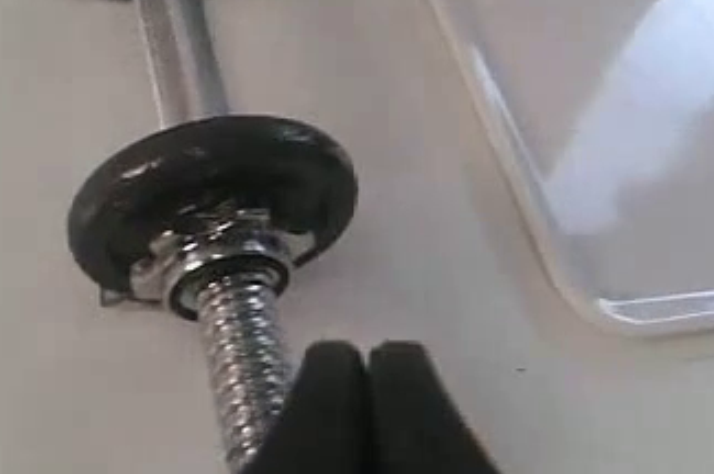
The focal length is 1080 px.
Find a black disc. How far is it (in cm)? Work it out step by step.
Position in the image: (277, 165)
Endpoints: (68, 225), (351, 172)
Apparent span = sqrt((351 - 68)^2 + (225 - 172)^2) = 288 px
Real span ≈ 8.9 cm
Depth = focal length * real span / apparent span = 1080 * 8.9 / 288 = 33.4 cm
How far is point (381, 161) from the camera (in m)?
0.445
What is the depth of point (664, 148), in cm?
49.3
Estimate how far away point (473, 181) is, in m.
0.451
